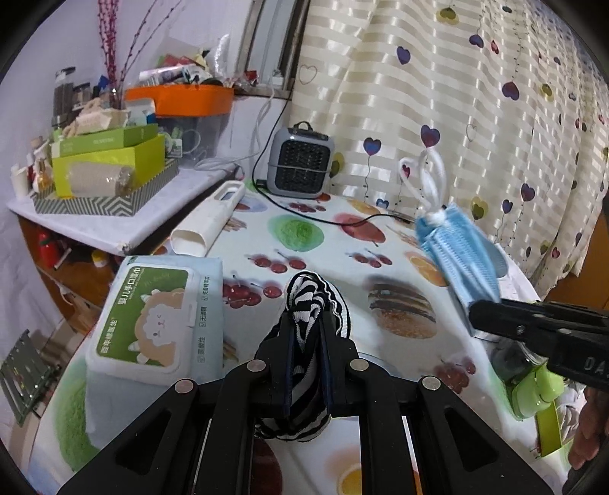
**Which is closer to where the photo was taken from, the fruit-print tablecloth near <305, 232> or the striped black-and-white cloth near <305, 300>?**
The striped black-and-white cloth.

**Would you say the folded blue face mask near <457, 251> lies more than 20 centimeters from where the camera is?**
No.

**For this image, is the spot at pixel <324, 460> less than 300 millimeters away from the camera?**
Yes.

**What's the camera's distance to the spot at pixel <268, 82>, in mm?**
539 millimeters.

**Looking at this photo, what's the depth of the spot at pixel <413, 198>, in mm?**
611 millimeters.

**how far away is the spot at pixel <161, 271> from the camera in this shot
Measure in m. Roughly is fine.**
0.14 meters.

